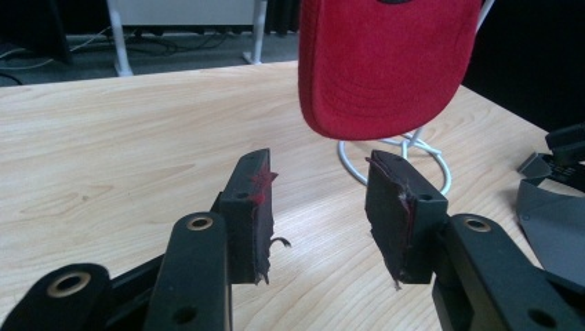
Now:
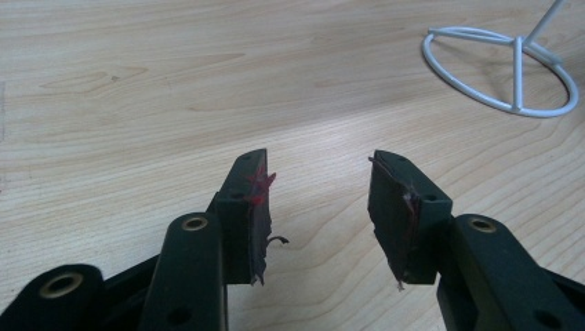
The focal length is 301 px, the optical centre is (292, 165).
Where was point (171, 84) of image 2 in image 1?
[134, 200]
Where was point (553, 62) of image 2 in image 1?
[436, 153]
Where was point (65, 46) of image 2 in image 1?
[40, 169]
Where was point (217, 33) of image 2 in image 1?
[172, 146]
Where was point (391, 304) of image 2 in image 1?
out of view
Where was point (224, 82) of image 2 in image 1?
[177, 193]
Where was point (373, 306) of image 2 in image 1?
out of view
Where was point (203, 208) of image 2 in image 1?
hidden
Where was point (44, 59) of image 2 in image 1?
[22, 185]
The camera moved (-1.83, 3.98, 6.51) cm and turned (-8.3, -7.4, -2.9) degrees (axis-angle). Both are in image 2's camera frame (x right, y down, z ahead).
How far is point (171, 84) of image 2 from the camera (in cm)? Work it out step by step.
Match in image 1: (134, 200)
Lens distortion: small
Corrected for the turn = (134, 200) rotated by (8.3, 7.4, 2.9) degrees = (181, 149)
Shift in y = 149 - 84 = 65 px
Pixels from centre = 149 - 165 = -16 px
Depth = (focal length * move down - pixels from centre * move ahead) / shift = (301 * 3.98 - (-16) * 6.51) / 65 = (1197.98 - (-104.16)) / 65 = 1302.14 / 65 = 20.0 cm
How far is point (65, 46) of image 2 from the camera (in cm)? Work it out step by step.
Match in image 1: (40, 169)
Lens distortion: small
Corrected for the turn = (40, 169) rotated by (8.3, 7.4, 2.9) degrees = (99, 116)
Shift in y = 116 - 46 = 70 px
Pixels from centre = 116 - 165 = -49 px
Depth = (focal length * move down - pixels from centre * move ahead) / shift = (301 * 3.98 - (-49) * 6.51) / 70 = (1197.98 - (-318.99)) / 70 = 1516.97 / 70 = 21.7 cm
